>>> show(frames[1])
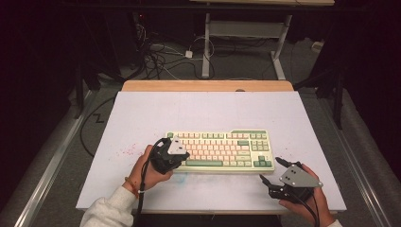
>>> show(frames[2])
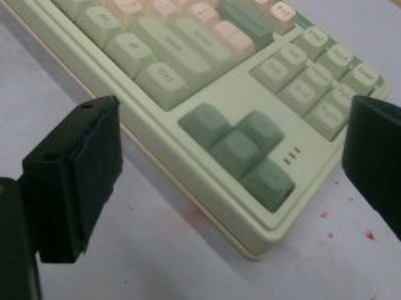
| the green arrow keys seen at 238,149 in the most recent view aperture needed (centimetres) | 1.7 |
